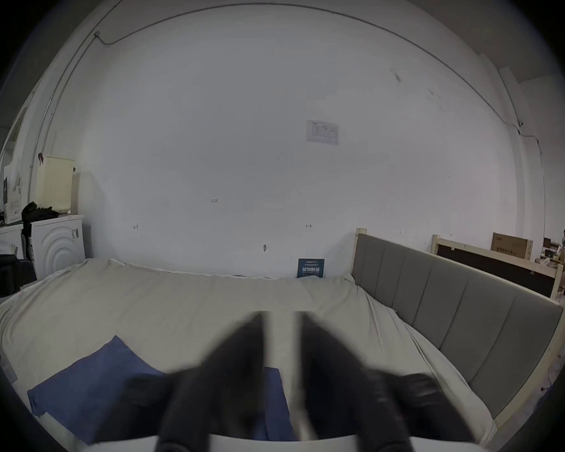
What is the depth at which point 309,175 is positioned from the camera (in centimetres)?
114.2

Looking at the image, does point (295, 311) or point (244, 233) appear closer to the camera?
point (295, 311)

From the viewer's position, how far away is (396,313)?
23.43 inches

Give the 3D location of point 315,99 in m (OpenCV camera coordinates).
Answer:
(0.230, -0.898, 1.089)

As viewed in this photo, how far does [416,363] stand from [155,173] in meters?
1.662

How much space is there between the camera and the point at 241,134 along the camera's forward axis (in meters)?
1.083

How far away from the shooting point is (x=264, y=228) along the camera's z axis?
1153 millimetres

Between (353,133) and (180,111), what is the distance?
123.8cm

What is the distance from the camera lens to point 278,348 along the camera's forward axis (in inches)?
18.74

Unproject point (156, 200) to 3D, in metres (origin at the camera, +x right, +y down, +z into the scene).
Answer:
(-0.877, -0.189, 1.079)

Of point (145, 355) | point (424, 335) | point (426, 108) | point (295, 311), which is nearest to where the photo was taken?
point (145, 355)

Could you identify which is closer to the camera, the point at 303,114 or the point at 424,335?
the point at 424,335

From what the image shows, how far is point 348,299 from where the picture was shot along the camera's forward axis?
0.790 metres

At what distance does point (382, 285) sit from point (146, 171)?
1.626 m

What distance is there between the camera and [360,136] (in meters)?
1.138

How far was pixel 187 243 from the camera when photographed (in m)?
1.120

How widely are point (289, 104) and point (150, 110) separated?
3.516ft

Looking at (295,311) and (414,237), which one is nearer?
(295,311)

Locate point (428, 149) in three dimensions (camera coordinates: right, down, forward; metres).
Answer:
(1.268, -0.686, 1.179)

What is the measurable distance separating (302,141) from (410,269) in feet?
3.178

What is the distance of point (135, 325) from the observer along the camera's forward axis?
44.3 centimetres

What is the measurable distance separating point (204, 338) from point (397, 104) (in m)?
1.958

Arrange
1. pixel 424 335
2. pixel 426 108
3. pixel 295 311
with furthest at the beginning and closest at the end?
pixel 426 108 > pixel 295 311 > pixel 424 335
